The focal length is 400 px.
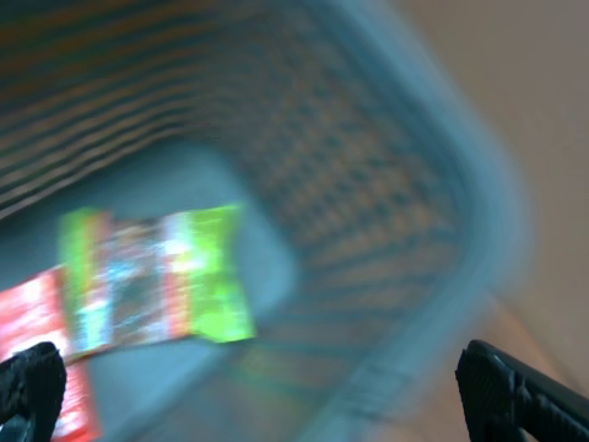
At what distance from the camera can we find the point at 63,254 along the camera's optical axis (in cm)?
37.4

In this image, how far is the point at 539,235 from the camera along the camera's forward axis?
1.671 feet

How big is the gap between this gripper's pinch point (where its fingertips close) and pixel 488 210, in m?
0.217

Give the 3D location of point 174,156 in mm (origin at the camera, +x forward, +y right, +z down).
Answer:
(447, -137, -74)

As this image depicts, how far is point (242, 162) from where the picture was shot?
43.9cm

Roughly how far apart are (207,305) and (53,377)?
32.8cm

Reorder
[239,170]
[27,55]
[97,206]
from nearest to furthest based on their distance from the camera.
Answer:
1. [27,55]
2. [97,206]
3. [239,170]

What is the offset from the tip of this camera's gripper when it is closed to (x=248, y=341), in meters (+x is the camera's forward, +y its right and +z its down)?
(0.313, -0.040, 0.091)

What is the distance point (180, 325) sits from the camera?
1.288ft

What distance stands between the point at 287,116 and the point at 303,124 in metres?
0.019

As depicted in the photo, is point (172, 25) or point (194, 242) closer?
point (172, 25)

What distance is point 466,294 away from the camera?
0.766ft

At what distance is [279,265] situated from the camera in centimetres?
44.9

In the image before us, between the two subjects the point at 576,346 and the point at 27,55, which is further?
the point at 576,346

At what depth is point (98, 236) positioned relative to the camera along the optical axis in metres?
0.392

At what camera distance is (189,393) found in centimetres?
37.4

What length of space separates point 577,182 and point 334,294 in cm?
29.4

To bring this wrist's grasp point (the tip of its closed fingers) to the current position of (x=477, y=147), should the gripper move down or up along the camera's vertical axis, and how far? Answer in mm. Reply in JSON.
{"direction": "up", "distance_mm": 81}

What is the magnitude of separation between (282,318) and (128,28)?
301mm

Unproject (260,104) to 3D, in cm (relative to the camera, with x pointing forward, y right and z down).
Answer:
(36.7, -3.2, -10.7)

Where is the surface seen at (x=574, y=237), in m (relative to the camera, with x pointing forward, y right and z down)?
(0.479, 0.320, 0.019)

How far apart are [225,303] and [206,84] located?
222mm

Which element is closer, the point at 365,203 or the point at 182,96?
the point at 365,203

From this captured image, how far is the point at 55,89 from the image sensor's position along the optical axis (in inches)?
11.55

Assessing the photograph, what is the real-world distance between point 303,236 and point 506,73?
276 mm

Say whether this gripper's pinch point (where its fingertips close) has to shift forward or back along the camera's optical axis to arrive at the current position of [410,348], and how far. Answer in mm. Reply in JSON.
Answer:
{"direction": "forward", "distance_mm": 115}

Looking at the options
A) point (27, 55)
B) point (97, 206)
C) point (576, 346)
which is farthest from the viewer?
point (576, 346)
